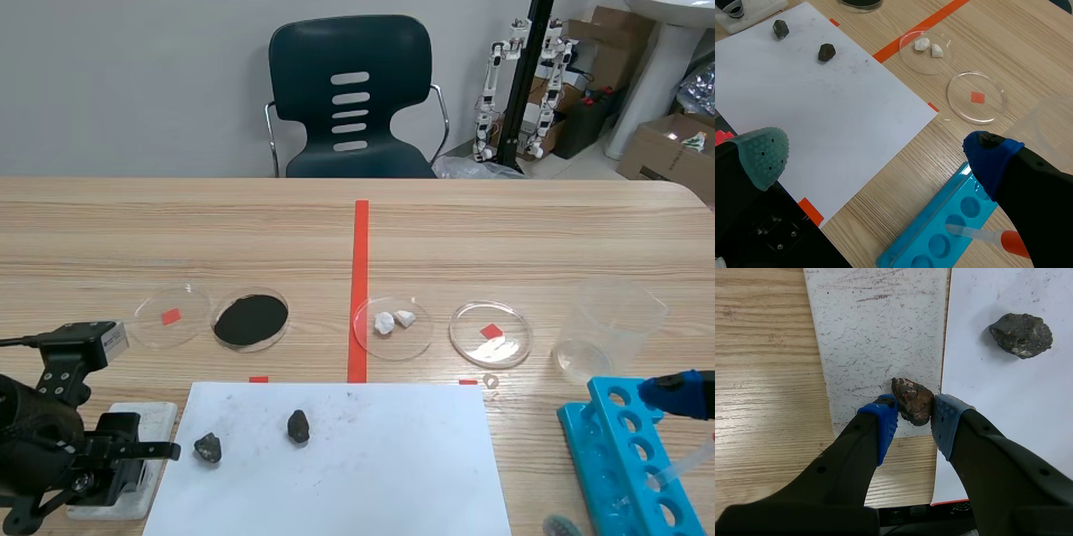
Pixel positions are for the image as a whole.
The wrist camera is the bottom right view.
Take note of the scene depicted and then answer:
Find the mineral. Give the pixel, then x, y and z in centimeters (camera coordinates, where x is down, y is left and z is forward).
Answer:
(912,400), at (-0.3, -0.9, 12.5)

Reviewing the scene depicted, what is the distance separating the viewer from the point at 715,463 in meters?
0.141

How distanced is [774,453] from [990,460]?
12.9 cm

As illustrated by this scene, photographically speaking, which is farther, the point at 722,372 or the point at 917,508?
the point at 917,508

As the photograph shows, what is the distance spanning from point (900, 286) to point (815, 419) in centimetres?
8.8

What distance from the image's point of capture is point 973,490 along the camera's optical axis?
0.338 feet

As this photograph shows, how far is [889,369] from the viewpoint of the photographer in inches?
4.40

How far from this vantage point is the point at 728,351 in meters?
0.112

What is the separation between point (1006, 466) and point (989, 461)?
1.0 centimetres

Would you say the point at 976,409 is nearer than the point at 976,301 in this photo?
No

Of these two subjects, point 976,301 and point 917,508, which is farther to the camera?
point 917,508

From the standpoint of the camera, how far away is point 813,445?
0.464ft

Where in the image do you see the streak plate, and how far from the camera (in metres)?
[877, 334], 0.104 metres

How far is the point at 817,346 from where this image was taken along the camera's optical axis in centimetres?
11.5

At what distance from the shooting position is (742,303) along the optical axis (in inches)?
4.04

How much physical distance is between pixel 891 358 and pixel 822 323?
35 mm

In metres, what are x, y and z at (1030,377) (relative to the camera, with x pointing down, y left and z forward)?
(-0.017, -0.082, 0.133)

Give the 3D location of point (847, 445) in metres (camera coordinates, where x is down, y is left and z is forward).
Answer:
(0.016, 0.020, 0.087)

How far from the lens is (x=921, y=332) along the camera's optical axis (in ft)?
0.344
